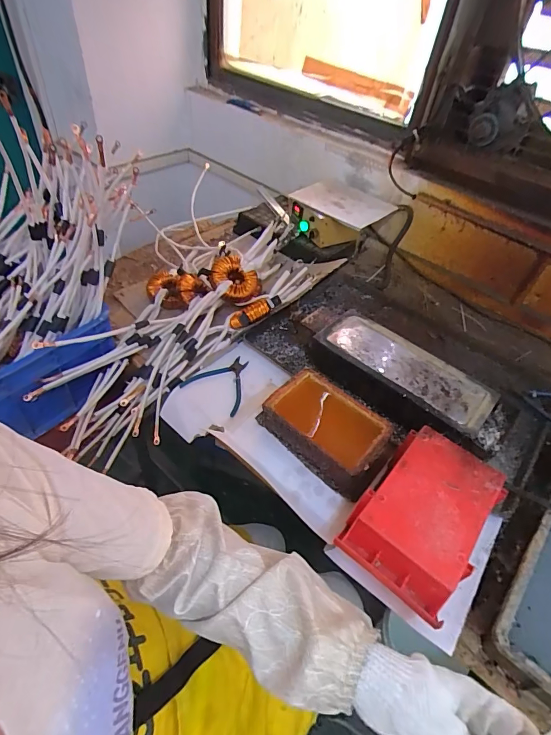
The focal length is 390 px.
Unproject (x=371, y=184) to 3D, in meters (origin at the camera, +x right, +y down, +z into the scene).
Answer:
(0.282, -0.539, 1.148)

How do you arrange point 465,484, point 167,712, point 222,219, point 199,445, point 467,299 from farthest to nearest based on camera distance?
point 199,445
point 222,219
point 467,299
point 465,484
point 167,712

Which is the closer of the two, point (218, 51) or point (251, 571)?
point (251, 571)

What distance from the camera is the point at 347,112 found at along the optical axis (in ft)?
3.807

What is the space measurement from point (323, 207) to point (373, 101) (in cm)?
34.6

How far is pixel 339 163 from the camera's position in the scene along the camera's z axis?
3.850 feet

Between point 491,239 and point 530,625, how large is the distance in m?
0.867

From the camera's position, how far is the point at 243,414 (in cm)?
73.6

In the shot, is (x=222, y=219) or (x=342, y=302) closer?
(x=342, y=302)

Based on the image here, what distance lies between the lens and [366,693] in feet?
1.013

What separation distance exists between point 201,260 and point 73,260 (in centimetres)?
33.5

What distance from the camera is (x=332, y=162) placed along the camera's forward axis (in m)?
1.192

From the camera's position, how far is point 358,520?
51.2 centimetres

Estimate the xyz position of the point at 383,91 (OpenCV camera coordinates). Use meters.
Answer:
(0.297, -0.760, 1.072)

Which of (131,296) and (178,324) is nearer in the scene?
(178,324)

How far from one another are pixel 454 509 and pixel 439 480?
43mm

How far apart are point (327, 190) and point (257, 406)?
2.397ft

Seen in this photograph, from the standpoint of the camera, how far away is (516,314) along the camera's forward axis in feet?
3.403

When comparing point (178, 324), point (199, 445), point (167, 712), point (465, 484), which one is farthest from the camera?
point (199, 445)

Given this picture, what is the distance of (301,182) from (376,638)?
139.7 centimetres

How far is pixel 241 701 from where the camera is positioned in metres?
0.457

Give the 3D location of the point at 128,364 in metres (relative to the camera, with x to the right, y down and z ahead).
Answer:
(-0.316, -0.007, 0.839)

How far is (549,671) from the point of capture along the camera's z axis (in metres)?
0.453
